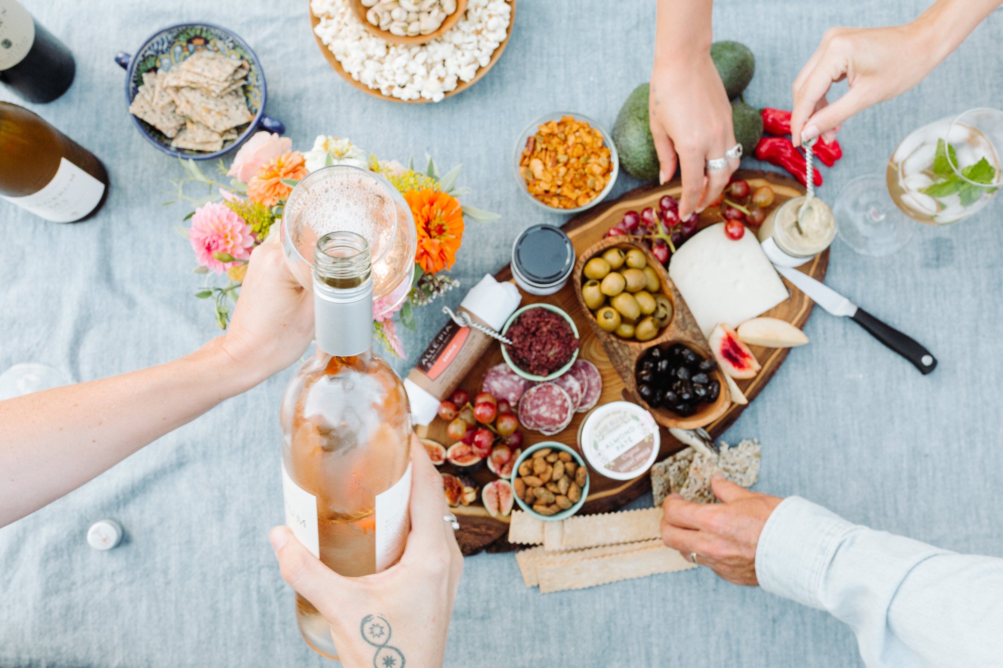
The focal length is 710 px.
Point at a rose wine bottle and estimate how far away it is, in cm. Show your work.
Location: (344, 433)
Endpoints: (335, 656), (344, 232)
Size in pixels = √((344 − 335)² + (656 − 232)²) = 424 px
Actual size ≈ 26.9 cm
Depth = focal length × actual size ÷ size in pixels = 710 × 26.9 ÷ 424 = 45.0 cm
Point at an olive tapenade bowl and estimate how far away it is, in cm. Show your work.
Location: (662, 340)
Endpoints: (596, 244), (704, 424)
Size in pixels = √((704 − 596)² + (424 − 244)²) = 210 px
Actual size ≈ 20.2 cm
Depth = focal length × actual size ÷ size in pixels = 710 × 20.2 ÷ 210 = 68.3 cm
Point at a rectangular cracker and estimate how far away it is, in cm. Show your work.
Location: (609, 567)
Endpoints: (538, 579), (695, 565)
Size in pixels = √((695 − 538)² + (579 − 565)²) = 158 px
Actual size ≈ 15.8 cm
Depth = focal length × actual size ÷ size in pixels = 710 × 15.8 ÷ 158 = 71.0 cm
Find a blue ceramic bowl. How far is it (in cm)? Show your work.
Location: (175, 53)
Endpoints: (119, 51), (284, 126)
Size in pixels = √((284 − 119)² + (126 − 51)²) = 181 px
Actual size ≈ 17.7 cm
Depth = focal length × actual size ÷ size in pixels = 710 × 17.7 ÷ 181 = 69.4 cm
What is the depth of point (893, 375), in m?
0.75
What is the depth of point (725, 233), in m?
0.72
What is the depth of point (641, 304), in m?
0.68
